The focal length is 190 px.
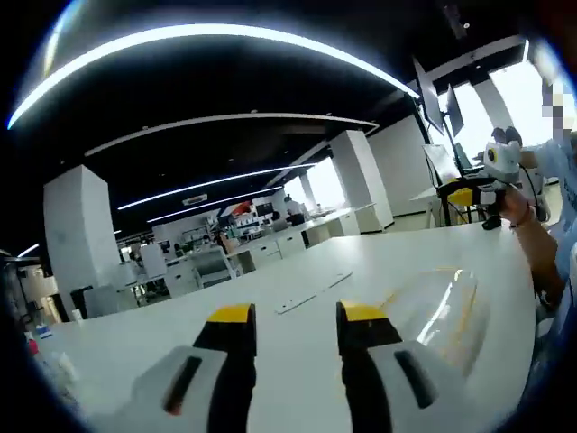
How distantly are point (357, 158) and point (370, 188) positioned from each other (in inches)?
32.90

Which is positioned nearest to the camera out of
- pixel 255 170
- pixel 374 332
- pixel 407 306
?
pixel 374 332

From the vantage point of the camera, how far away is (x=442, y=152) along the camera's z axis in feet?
2.543

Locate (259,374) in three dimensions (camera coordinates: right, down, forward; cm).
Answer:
(-6.0, 27.8, 24.3)

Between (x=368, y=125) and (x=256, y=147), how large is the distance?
3.256m

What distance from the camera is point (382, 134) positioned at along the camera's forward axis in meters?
4.839

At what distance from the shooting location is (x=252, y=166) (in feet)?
17.012

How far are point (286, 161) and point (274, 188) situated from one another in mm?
999

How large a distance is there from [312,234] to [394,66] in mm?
3855

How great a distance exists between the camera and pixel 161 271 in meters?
1.954

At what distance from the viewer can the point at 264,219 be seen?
18.414 ft

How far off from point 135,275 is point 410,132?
21.335 ft

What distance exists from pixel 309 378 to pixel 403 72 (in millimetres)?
4373

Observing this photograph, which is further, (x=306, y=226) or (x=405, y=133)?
(x=405, y=133)

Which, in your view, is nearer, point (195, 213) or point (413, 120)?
point (413, 120)

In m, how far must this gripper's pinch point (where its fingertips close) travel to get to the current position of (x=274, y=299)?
0.521

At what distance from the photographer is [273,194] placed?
20.310 ft

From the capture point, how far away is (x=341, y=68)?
2.408 metres

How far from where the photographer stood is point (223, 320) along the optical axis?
7.9 cm

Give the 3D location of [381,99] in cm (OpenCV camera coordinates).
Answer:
(215.6, -282.6, 368.3)

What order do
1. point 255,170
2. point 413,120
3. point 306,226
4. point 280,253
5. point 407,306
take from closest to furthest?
point 407,306
point 280,253
point 306,226
point 413,120
point 255,170

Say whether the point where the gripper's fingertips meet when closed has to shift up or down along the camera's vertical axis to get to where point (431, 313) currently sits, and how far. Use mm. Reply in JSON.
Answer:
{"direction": "down", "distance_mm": 132}

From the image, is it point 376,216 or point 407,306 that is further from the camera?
point 376,216

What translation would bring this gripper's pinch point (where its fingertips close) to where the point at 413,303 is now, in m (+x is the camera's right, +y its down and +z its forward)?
(0.253, 0.134, 0.187)

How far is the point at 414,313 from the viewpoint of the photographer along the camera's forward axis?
0.280 m

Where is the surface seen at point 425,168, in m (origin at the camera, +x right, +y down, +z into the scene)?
(3.453, -1.230, 4.007)

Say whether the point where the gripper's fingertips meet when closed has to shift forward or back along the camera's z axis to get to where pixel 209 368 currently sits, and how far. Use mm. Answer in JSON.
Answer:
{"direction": "back", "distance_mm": 79}
